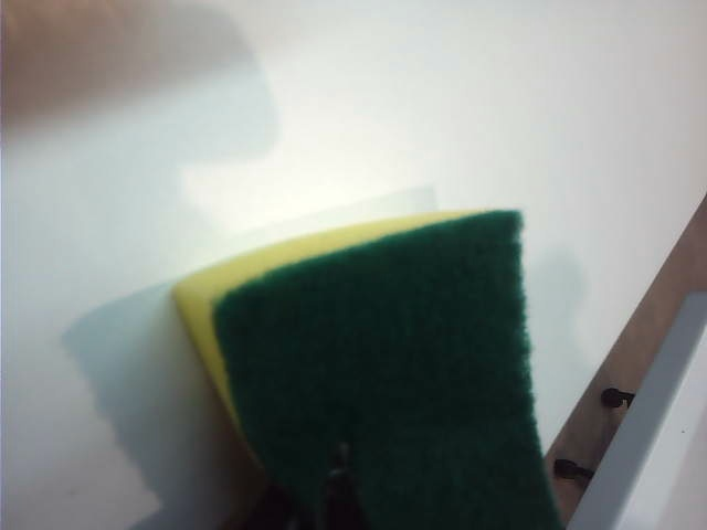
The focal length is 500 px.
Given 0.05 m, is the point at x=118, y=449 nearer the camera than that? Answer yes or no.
No.
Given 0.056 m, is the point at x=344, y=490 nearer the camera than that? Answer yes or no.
No.
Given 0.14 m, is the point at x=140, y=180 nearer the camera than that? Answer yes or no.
Yes.
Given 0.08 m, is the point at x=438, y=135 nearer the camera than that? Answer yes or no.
No.
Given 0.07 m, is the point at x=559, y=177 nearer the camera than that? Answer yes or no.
No.
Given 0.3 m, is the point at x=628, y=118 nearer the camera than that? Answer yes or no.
Yes.
